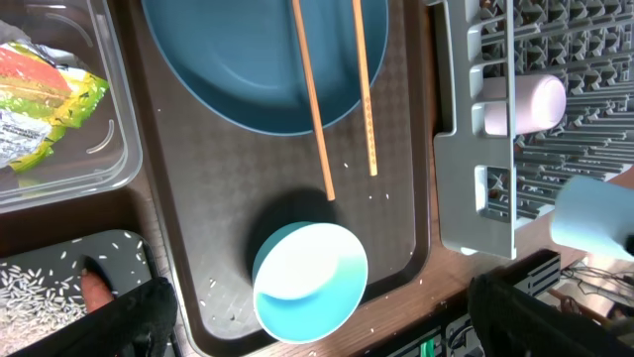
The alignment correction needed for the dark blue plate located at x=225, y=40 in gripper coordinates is 0.08m to the left and 0.06m up.
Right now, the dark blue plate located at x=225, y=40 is 0.25m from the gripper tips.
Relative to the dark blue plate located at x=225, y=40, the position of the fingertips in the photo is lower.
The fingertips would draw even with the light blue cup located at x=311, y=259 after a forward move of 0.20m.
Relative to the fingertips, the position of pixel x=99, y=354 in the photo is lower.
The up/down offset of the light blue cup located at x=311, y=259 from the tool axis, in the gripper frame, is 0.16m down.
